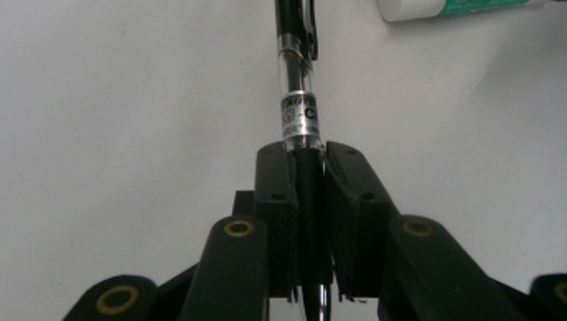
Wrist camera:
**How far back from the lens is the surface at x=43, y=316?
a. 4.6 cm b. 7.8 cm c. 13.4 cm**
c. 13.4 cm

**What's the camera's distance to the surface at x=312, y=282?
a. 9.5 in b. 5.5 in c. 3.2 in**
c. 3.2 in

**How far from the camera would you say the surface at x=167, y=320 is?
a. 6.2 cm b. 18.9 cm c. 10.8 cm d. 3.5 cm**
a. 6.2 cm

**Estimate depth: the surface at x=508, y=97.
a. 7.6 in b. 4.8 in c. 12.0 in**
a. 7.6 in

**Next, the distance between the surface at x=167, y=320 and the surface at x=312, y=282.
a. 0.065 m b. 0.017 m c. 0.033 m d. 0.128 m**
c. 0.033 m

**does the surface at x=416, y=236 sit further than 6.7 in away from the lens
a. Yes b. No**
b. No

